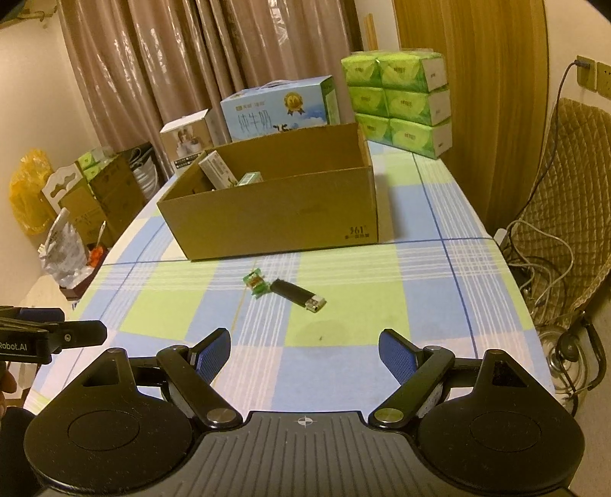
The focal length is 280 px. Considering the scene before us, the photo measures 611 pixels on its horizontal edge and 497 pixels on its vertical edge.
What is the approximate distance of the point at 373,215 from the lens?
38.9 cm

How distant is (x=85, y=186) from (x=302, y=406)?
1.324 m

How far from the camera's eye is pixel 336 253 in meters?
0.431

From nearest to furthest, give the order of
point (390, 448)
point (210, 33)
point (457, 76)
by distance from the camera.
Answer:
point (390, 448)
point (457, 76)
point (210, 33)

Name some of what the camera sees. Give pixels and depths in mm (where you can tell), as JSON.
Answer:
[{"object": "pale carton", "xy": [218, 169], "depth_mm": 531}, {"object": "small green packet", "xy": [250, 179]}, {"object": "open cardboard box", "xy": [275, 214], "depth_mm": 402}, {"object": "black lighter", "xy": [298, 295], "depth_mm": 372}, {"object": "green-wrapped candy", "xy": [257, 283], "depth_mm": 398}]

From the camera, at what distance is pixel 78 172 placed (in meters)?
1.229

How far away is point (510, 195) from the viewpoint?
30.97 inches

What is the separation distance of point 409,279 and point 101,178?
4.529 feet

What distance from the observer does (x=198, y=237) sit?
44.8 centimetres

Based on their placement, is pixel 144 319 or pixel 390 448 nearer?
pixel 390 448

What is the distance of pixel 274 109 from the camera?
60.7 centimetres

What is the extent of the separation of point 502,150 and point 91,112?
2316mm

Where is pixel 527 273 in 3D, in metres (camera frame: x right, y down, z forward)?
(0.651, 0.025, 0.651)

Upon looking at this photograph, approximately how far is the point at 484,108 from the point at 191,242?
0.828 m

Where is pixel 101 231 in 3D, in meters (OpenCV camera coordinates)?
(-0.952, -0.155, 1.090)

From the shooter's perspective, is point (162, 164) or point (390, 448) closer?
point (390, 448)

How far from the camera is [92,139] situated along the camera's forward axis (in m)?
1.524

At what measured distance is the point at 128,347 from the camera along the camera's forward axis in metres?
0.364
